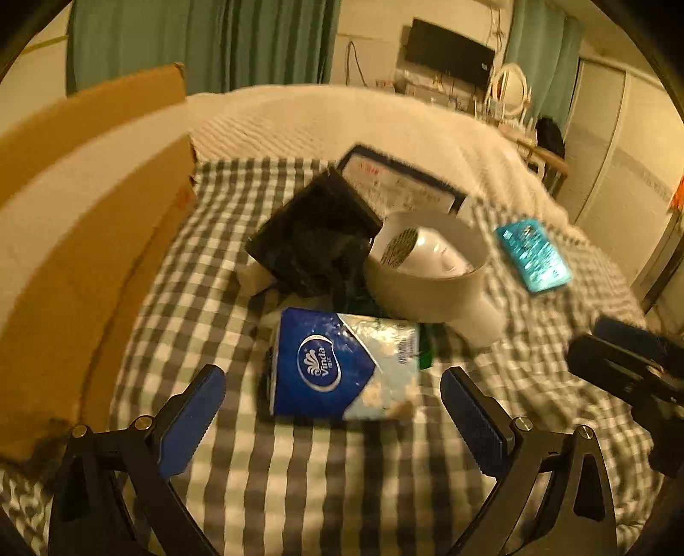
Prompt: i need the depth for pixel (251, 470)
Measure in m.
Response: 0.094 metres.

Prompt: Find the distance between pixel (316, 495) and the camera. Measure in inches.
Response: 3.6 inches.

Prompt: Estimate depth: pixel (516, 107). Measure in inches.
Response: 54.0 inches.

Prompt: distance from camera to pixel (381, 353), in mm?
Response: 119 millimetres.

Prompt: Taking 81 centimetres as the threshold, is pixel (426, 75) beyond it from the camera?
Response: Yes.

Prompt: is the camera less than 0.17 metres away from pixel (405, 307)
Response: Yes.

